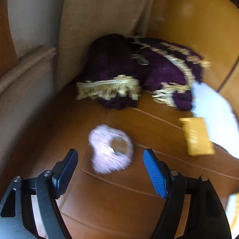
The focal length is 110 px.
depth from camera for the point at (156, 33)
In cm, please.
About 30.5 cm.
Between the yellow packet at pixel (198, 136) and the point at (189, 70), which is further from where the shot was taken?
The point at (189, 70).
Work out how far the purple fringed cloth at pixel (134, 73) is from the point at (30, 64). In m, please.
About 0.143 m.
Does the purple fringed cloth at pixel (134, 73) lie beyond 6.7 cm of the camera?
Yes.
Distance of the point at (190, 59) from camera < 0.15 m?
No.
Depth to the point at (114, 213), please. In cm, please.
About 10.0 cm.
